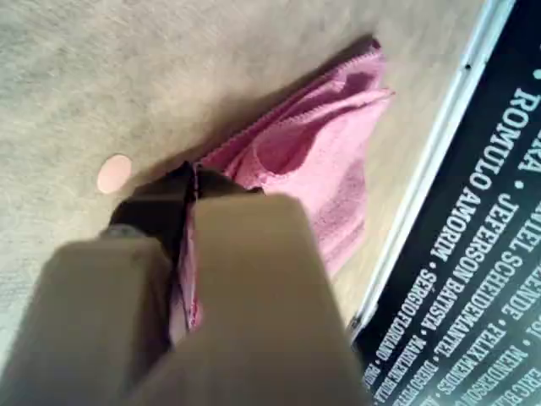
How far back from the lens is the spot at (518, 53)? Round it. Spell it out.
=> forty-seven centimetres
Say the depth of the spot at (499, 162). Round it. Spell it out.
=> fifty-six centimetres
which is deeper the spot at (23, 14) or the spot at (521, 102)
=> the spot at (521, 102)
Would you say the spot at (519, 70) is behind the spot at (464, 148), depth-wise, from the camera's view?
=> no
